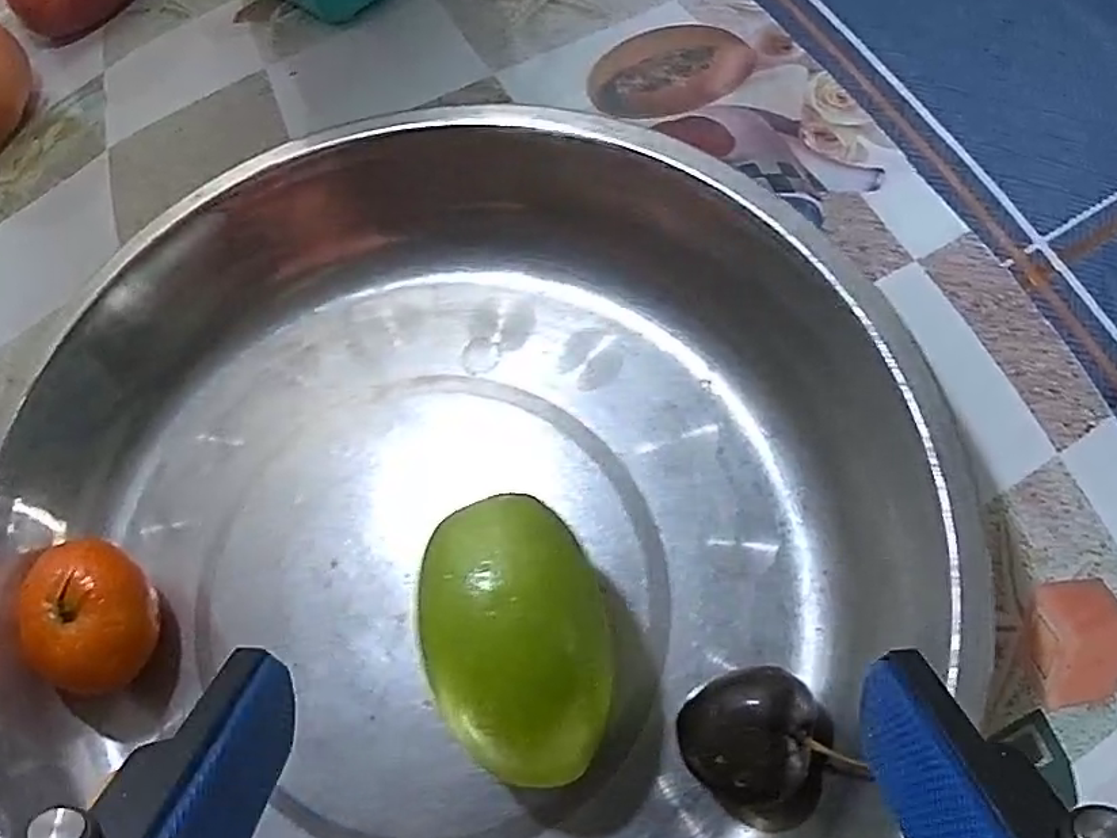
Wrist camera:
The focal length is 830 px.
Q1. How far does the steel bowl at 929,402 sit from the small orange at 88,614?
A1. 18.6 cm

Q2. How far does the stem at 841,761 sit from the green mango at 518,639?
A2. 6.8 cm

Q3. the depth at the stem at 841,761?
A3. 14.7 cm

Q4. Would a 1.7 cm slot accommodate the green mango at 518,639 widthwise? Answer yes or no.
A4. no

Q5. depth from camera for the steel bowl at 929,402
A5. 15.1 cm

